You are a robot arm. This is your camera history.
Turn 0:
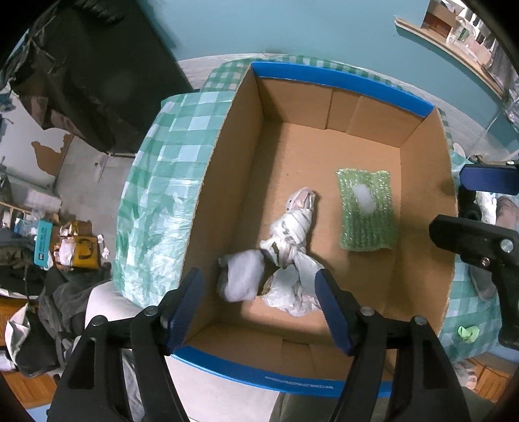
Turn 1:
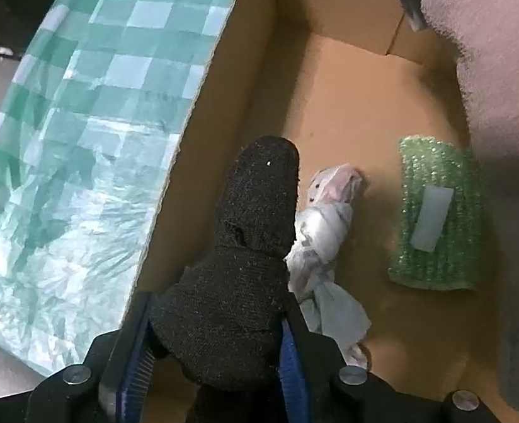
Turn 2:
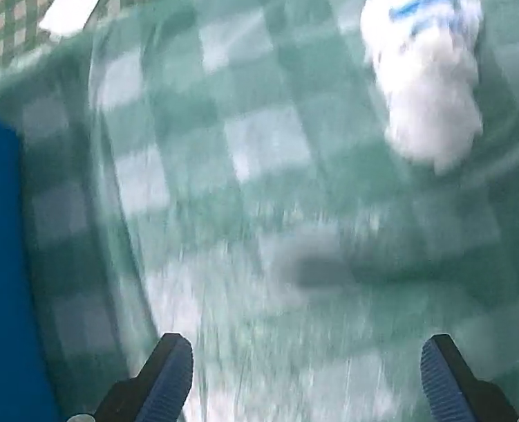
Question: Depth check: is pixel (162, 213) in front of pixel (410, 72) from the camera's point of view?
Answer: No

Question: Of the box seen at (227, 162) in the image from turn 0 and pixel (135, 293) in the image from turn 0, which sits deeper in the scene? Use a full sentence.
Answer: In terms of distance to the camera, between the box seen at (227, 162) in the image from turn 0 and pixel (135, 293) in the image from turn 0 the larger belongs to pixel (135, 293) in the image from turn 0.

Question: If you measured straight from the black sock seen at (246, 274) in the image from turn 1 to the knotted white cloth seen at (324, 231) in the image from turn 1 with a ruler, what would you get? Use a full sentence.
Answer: The black sock seen at (246, 274) in the image from turn 1 and the knotted white cloth seen at (324, 231) in the image from turn 1 are 0.134m apart.

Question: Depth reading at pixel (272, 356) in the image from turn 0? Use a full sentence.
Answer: Looking through the camera, pixel (272, 356) in the image from turn 0 is about 0.164m away.

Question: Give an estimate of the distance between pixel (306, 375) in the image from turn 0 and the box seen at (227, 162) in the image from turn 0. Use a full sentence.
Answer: Going straight from pixel (306, 375) in the image from turn 0 to the box seen at (227, 162) in the image from turn 0 covers 0.212m.

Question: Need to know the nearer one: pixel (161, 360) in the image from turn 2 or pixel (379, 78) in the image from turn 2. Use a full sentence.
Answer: Out of pixel (161, 360) in the image from turn 2 and pixel (379, 78) in the image from turn 2, closest to the camera is pixel (161, 360) in the image from turn 2.

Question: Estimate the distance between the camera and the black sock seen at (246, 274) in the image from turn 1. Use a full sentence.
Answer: The camera depth at the black sock seen at (246, 274) in the image from turn 1 is 0.096m.

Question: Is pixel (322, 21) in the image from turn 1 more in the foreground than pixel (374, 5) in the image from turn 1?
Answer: No

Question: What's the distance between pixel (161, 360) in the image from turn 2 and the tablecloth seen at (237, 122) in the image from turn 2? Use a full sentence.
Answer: The estimated distance from the tablecloth seen at (237, 122) in the image from turn 2 to pixel (161, 360) in the image from turn 2 is 0.127m.

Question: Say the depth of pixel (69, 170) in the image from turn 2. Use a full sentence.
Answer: The estimated depth of pixel (69, 170) in the image from turn 2 from the camera is 0.211m.

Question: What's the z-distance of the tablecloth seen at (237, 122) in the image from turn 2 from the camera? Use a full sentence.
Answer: The range from the camera to the tablecloth seen at (237, 122) in the image from turn 2 is 0.197m.

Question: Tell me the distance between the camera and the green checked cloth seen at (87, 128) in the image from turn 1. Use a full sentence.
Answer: The estimated depth of the green checked cloth seen at (87, 128) in the image from turn 1 from the camera is 0.276m.

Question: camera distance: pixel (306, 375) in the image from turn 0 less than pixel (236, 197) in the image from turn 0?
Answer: Yes

